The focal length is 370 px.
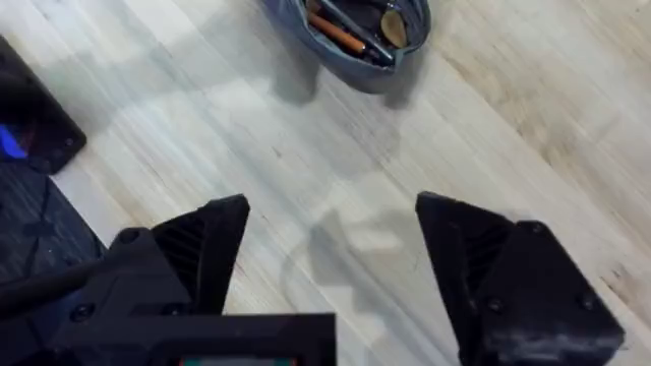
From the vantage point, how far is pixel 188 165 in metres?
0.45

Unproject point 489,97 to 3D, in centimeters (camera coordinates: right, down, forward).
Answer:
(17.6, -8.9, 40.9)

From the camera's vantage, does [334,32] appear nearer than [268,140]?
Yes

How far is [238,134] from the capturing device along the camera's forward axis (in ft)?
1.46

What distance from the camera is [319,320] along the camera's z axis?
0.10 m

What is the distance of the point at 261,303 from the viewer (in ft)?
1.43

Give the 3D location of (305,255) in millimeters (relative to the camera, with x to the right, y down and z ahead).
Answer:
(-28, 90, 430)

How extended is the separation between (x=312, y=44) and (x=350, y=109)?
0.272 ft

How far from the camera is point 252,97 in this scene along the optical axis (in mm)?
443

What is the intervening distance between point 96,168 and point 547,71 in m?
0.54

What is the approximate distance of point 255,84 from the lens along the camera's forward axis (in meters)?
0.44

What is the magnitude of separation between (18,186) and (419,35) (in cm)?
169.8

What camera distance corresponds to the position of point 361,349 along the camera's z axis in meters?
0.42

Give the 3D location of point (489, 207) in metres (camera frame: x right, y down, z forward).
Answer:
(0.175, 0.033, 0.407)

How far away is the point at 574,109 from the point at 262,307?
410mm

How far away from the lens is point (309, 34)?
0.39 metres

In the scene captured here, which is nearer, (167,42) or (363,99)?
(363,99)

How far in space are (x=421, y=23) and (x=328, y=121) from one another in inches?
5.60

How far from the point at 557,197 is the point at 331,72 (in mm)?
284

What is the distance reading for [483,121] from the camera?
16.11 inches
